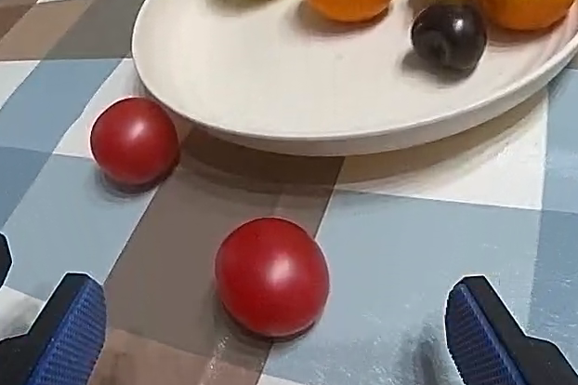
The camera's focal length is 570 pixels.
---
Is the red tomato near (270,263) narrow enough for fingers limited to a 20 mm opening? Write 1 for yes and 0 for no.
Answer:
0
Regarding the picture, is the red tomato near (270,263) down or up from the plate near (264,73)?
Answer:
down
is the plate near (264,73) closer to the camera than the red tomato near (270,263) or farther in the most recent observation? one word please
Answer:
farther
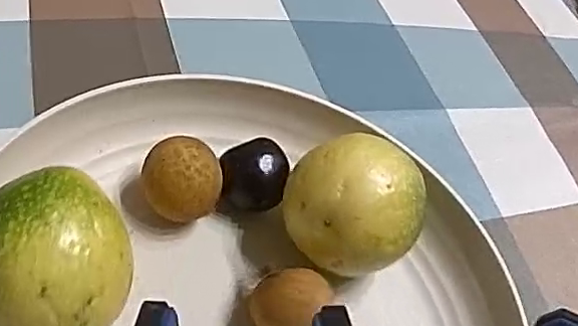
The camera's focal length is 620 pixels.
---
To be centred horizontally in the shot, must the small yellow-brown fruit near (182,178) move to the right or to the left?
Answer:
right
